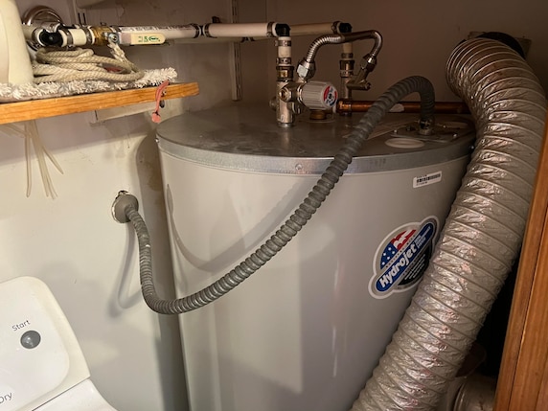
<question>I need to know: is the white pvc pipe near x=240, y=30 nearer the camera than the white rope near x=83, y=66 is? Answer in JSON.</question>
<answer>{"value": false}</answer>
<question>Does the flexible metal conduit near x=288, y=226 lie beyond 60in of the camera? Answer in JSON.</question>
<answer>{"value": false}</answer>
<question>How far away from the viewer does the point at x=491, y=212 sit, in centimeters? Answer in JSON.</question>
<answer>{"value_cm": 127.4}</answer>
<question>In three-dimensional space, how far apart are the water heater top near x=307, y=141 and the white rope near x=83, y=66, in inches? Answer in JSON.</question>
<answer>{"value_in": 15.4}</answer>
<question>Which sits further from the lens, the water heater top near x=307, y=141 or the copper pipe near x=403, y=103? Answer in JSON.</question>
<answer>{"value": "copper pipe"}</answer>
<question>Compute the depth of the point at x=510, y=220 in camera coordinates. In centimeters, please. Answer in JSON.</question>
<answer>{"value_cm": 127.9}</answer>
